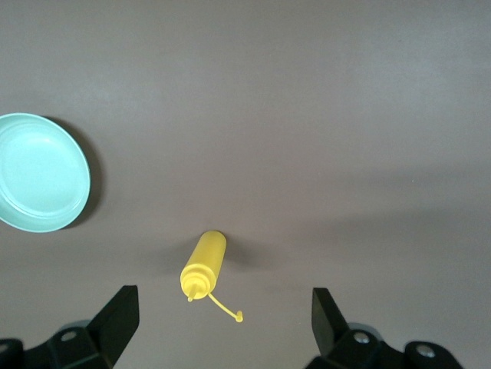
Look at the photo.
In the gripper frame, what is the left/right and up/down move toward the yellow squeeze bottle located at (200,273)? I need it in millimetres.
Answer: left: 47mm, down: 76mm
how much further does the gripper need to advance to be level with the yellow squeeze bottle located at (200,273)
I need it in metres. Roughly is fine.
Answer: 0.21m
